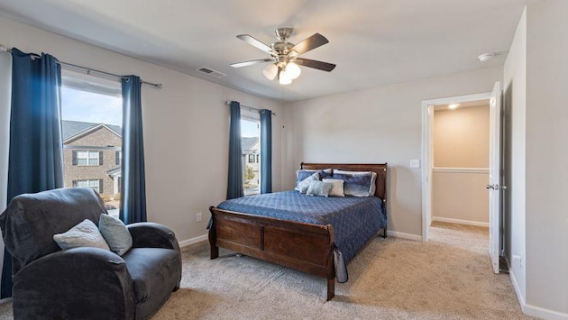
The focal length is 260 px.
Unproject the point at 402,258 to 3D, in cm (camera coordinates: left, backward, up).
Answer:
(-148, -323, -122)

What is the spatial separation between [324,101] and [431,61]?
1.99m

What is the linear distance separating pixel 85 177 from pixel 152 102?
1149 millimetres

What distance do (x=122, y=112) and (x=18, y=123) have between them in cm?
92

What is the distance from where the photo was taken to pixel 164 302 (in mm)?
2221

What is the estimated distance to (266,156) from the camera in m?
4.92

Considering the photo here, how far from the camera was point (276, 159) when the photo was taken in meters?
5.34

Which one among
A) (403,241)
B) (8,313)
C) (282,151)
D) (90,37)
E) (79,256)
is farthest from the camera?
(282,151)

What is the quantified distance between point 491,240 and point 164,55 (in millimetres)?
4333

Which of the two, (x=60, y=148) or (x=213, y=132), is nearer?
(x=60, y=148)

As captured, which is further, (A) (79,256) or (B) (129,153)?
(B) (129,153)

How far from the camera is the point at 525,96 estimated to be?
206 cm

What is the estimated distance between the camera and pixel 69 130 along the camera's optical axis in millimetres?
2686

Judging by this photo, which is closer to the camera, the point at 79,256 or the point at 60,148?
the point at 79,256

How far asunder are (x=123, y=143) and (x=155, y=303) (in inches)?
71.7

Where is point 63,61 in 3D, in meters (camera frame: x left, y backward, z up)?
(2.18, -2.58, 0.97)

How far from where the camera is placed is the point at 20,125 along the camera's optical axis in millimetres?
2219

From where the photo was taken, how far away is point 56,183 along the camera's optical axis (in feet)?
7.84

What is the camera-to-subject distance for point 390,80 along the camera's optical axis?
4.00m

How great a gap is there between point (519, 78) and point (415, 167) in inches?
74.7

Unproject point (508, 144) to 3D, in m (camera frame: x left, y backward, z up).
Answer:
(-2.48, -2.87, 0.17)

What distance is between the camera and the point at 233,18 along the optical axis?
225 cm

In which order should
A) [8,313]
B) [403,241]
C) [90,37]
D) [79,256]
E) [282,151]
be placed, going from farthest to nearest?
[282,151] → [403,241] → [90,37] → [8,313] → [79,256]
